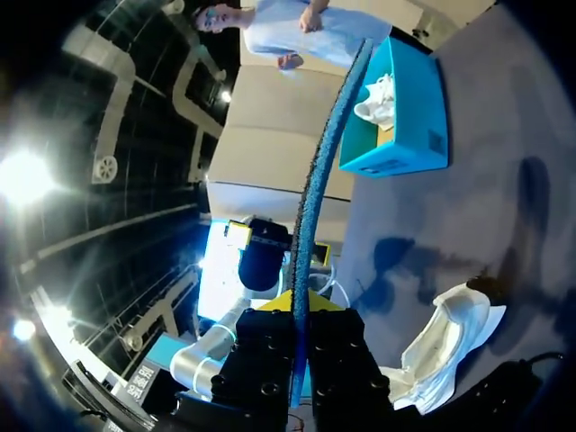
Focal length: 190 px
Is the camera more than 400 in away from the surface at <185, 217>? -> no
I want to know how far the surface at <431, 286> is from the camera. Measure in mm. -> 296 mm
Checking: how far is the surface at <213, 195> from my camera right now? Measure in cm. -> 179.7 cm
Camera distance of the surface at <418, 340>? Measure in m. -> 0.189 m
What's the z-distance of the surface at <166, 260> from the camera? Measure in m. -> 3.464 m
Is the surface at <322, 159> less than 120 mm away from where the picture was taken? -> yes
